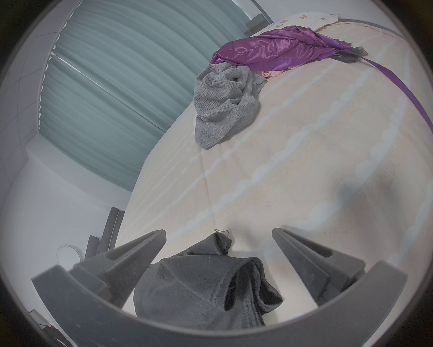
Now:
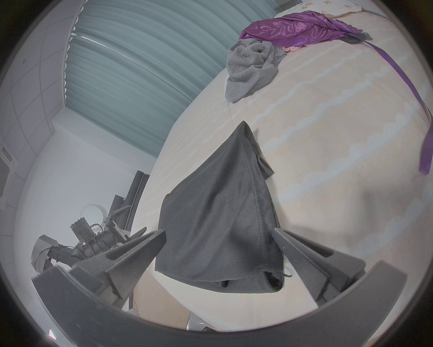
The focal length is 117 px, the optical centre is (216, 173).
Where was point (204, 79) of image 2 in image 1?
[176, 109]
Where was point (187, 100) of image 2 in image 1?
[159, 131]
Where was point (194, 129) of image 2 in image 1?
[163, 175]
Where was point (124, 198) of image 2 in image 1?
[100, 238]
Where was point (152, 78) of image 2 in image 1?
[123, 108]
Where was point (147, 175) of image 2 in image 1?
[123, 212]
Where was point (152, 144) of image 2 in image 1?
[126, 177]
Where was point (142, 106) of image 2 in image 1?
[113, 138]
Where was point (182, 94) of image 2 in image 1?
[154, 125]
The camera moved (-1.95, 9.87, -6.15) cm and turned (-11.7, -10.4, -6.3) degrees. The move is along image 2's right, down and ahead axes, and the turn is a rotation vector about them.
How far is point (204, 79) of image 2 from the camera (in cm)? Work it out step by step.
In image 1: (176, 109)
Lens distortion: too large to triangulate
Estimated depth ≈ 119.0 cm
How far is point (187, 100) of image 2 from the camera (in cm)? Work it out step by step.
In image 1: (159, 131)
Lens distortion: too large to triangulate
Estimated depth ≈ 142.0 cm
